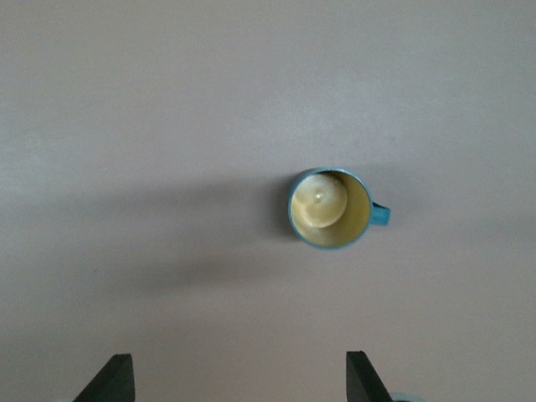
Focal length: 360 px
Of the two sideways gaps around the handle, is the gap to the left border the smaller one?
No.
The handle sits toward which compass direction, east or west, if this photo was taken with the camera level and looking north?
East.
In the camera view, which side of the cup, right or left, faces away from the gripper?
Right.
